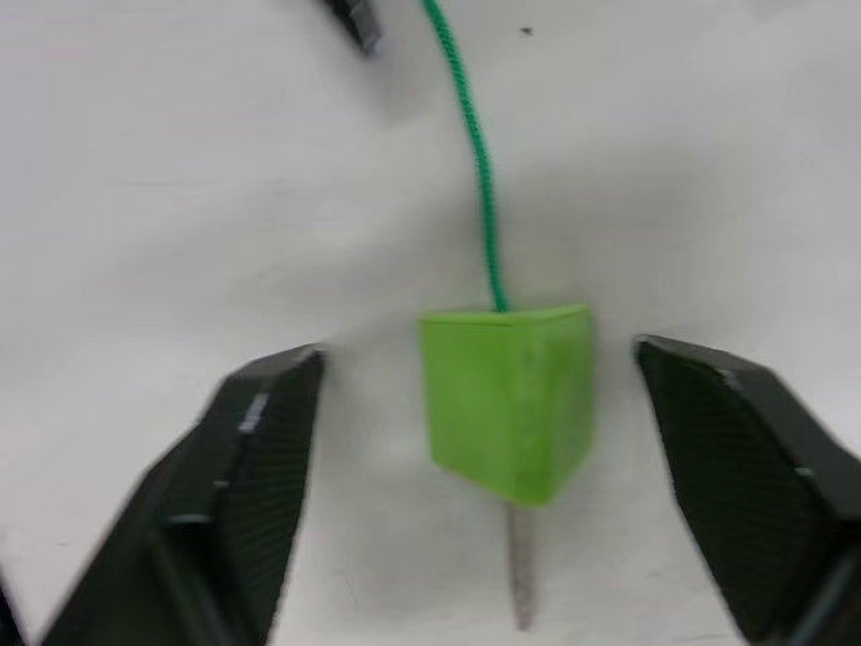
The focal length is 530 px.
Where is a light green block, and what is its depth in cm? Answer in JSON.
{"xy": [509, 377], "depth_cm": 8.4}
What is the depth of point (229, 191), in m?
0.10
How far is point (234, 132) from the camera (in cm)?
9.9
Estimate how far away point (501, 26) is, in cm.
9.6
